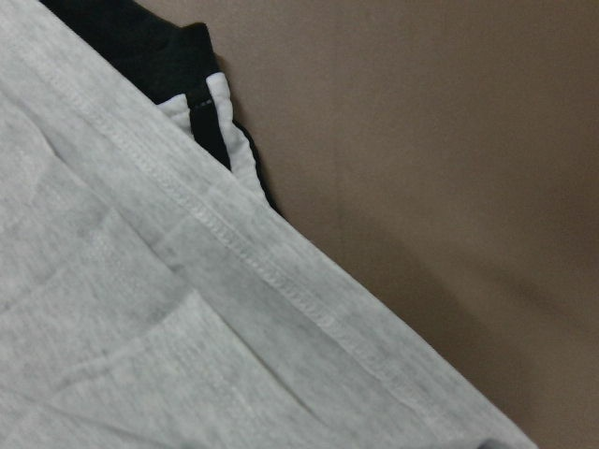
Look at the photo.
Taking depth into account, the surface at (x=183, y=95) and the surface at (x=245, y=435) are 0.129 m apart.
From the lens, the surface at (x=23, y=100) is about 0.173 m away.
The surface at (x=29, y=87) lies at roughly 0.174 m from the camera.
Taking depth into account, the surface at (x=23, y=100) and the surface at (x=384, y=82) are 0.143 m apart.
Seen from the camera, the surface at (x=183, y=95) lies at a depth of 0.167 m.
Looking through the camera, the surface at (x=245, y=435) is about 0.157 m away.
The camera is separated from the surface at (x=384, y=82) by 0.164 m.
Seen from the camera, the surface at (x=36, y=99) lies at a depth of 0.173 m.
